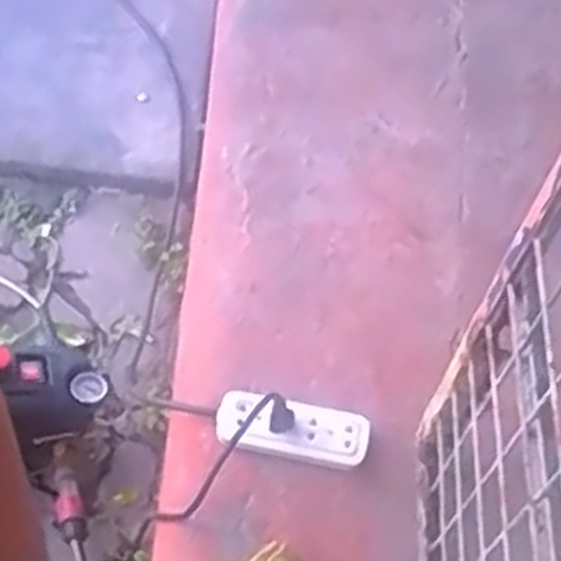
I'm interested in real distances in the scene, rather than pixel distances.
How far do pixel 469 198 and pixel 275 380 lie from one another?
0.358 m

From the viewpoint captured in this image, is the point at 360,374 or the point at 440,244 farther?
the point at 440,244

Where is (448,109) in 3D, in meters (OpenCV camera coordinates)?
(0.219, -0.222, 1.283)

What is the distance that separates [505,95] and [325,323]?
0.454 metres

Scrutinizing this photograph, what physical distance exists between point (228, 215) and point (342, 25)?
1.200 feet

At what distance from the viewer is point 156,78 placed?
156.5 cm

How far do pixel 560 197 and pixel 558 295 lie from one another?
65mm

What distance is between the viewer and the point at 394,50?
1.361 m

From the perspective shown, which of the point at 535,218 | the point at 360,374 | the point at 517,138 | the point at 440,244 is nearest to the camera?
the point at 535,218

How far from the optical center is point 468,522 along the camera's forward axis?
0.778 m

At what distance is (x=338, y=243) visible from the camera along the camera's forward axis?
1150 mm

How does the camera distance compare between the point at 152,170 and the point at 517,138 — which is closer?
the point at 517,138

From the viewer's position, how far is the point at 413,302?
109.7 cm

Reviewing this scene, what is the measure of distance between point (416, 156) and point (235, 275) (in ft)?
0.988

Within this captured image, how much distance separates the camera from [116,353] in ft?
4.313

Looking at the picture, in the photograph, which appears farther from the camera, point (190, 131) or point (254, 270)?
point (190, 131)

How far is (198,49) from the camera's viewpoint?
5.237ft

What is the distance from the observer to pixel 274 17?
1437mm

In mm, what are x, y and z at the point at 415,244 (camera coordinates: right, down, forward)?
(160, -41, 1155)

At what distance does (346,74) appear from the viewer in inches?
51.62

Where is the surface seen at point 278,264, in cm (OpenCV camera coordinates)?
(-0.3, -1.9, 112.7)

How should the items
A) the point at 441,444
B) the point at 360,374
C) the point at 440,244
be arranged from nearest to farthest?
the point at 441,444 < the point at 360,374 < the point at 440,244

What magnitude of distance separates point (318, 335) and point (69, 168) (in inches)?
23.87
